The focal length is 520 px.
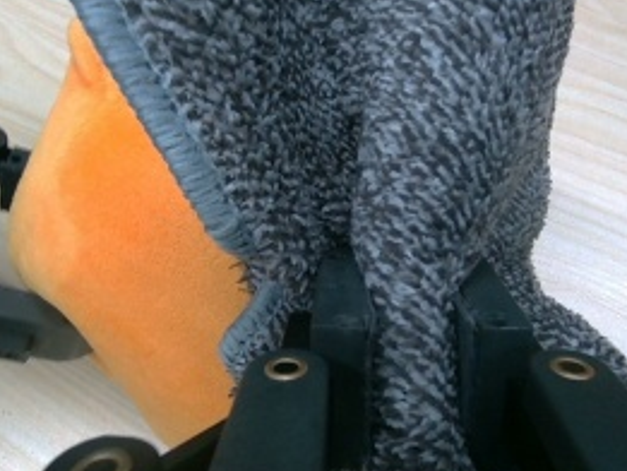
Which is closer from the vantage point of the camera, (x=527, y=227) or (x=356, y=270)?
(x=356, y=270)

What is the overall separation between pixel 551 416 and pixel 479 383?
0.014m

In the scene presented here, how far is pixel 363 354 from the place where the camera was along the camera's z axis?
73 millimetres

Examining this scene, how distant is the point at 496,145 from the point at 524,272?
0.119ft

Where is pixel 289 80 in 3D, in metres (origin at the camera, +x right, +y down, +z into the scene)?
(-0.004, -0.026, 0.089)

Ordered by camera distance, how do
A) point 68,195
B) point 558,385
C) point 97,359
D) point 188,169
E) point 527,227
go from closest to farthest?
point 558,385
point 188,169
point 527,227
point 68,195
point 97,359

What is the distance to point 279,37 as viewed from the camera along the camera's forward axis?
0.087 m

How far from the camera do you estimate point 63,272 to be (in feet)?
0.454

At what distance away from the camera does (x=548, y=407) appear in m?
0.061

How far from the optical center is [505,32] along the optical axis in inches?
3.06

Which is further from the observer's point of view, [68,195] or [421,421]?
[68,195]

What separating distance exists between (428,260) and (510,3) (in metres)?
0.041

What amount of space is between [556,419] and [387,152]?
0.044 metres

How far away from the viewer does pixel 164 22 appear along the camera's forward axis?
7.8cm

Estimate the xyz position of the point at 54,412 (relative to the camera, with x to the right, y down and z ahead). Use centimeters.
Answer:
(-10.1, 6.9, 20.8)

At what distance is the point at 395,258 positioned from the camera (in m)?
0.081

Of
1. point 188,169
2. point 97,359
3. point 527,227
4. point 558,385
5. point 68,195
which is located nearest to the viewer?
point 558,385

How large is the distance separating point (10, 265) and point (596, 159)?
268mm

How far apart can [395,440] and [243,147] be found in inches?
2.00

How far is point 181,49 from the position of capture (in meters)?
0.080

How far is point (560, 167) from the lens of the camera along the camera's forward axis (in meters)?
0.231

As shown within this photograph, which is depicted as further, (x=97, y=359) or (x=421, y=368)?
(x=97, y=359)

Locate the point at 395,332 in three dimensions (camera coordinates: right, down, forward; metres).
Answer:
(0.013, 0.015, 0.079)
